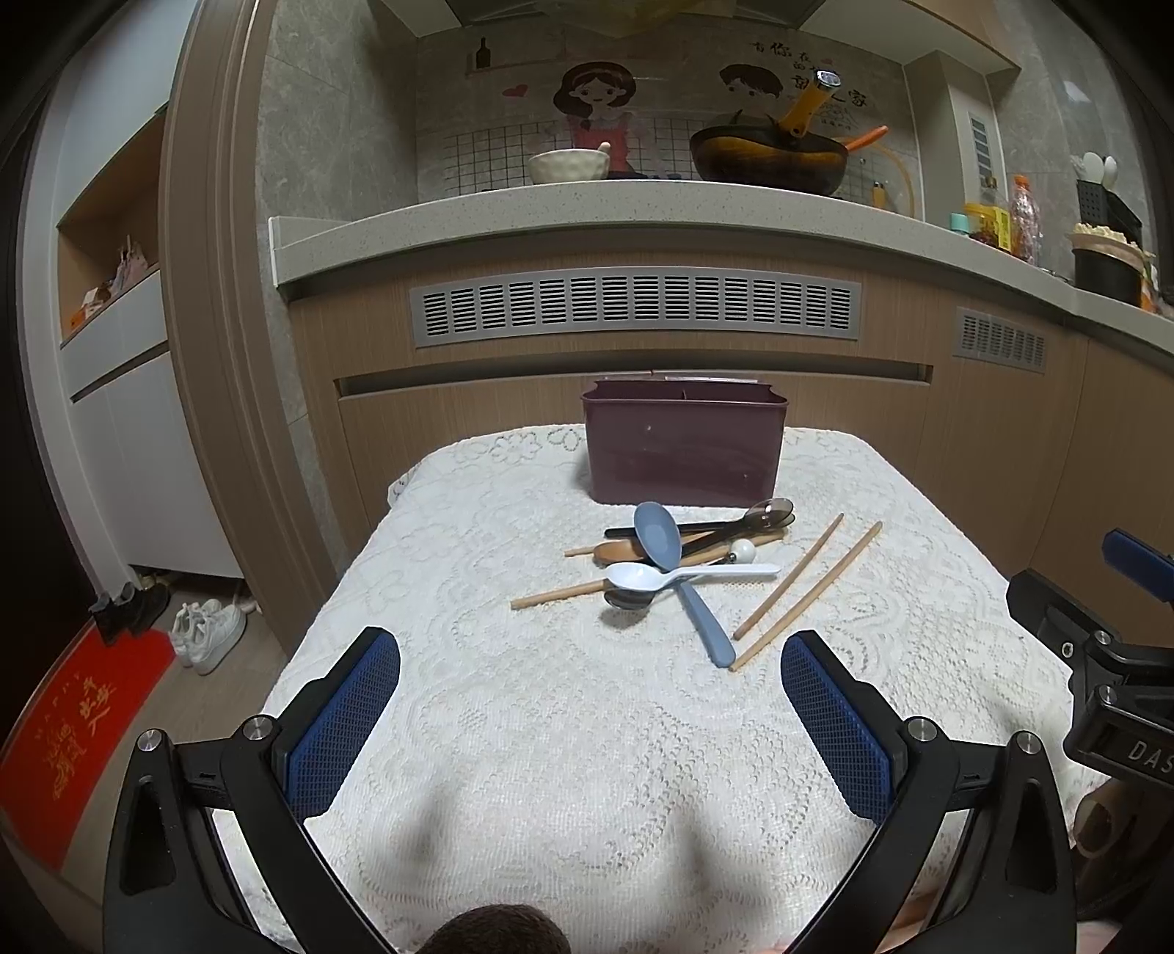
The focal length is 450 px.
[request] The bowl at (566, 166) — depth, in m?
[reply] About 0.485 m.
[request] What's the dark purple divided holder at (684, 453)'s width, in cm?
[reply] About 18.1 cm.
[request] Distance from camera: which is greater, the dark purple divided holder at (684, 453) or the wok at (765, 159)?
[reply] The wok.
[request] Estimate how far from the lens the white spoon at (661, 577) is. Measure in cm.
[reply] About 32.0 cm.
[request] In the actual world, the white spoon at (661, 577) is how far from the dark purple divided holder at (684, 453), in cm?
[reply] About 13.3 cm.
